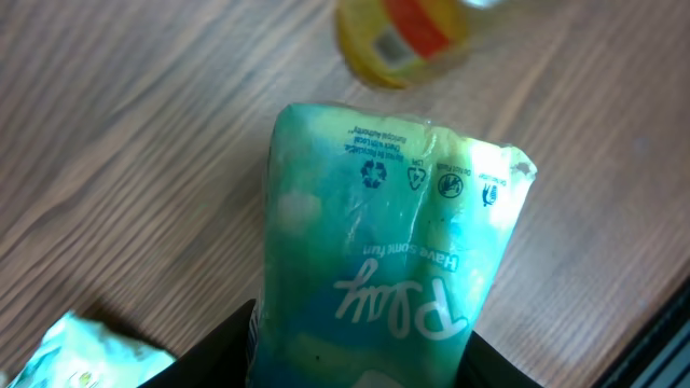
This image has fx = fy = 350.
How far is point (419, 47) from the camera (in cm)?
12.3
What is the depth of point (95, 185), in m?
0.185
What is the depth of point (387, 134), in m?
0.065
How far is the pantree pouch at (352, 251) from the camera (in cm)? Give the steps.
True span ≈ 4.5 cm
Edges: (265, 242), (496, 268)
Span in the image = sqrt((496 - 265)^2 + (268 - 242)^2) = 232 px
Depth = focal length * true span / span in the image = 350 * 4.5 / 232 = 6.8 cm
